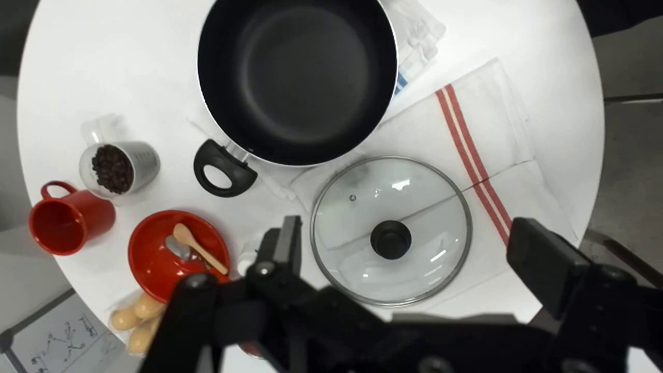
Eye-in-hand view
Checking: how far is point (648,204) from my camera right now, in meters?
Roughly 1.348 meters.
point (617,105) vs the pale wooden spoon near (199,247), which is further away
Point (617,105).
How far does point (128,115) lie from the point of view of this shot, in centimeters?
Roughly 61.3 centimeters.
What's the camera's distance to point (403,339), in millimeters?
Roughly 80 millimeters.
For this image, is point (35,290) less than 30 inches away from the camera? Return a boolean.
False
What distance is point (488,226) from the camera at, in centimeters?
Roughly 58.1 centimeters.
